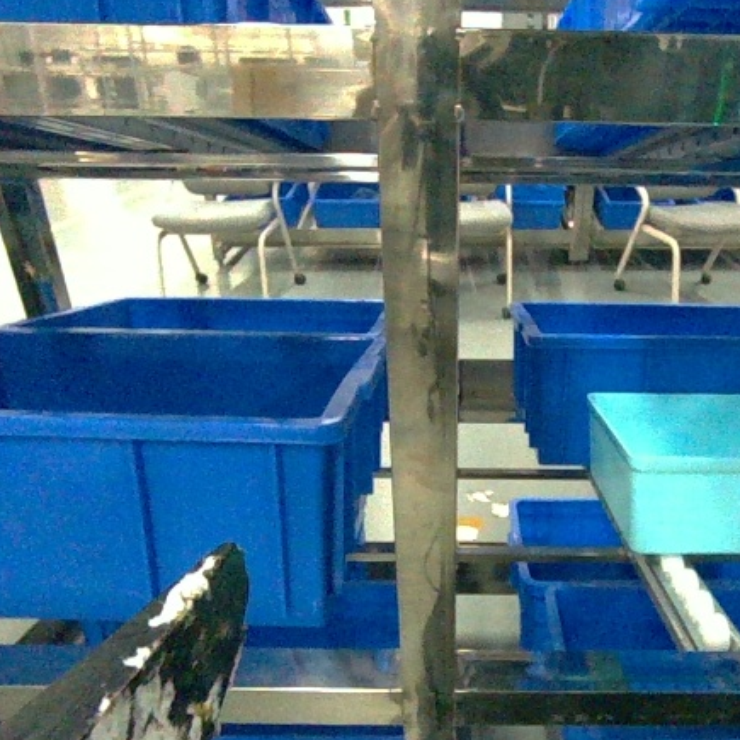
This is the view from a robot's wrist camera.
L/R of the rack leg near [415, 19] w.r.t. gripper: left
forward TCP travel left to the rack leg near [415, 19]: 0.25 metres
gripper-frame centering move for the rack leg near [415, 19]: 0.03 metres left, then 0.06 metres up
